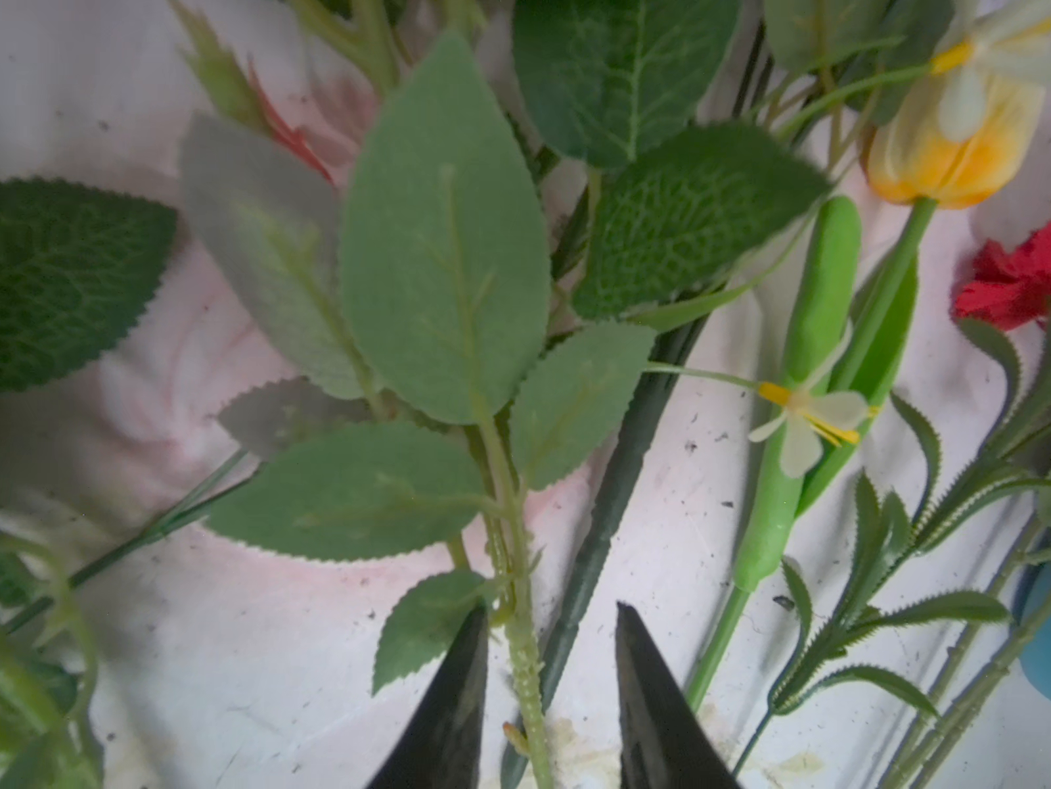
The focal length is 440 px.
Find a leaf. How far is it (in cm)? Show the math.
Pixel: (48, 253)
Opposite edges: (54, 181), (54, 378)
Span in the image = 378 − 181 = 197 px
True span ≈ 3.0 cm
Depth = focal length × true span ÷ span in the image = 440 × 3.0 ÷ 197 = 6.7 cm
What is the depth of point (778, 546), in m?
0.135
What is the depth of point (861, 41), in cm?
8.9
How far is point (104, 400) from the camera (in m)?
0.085
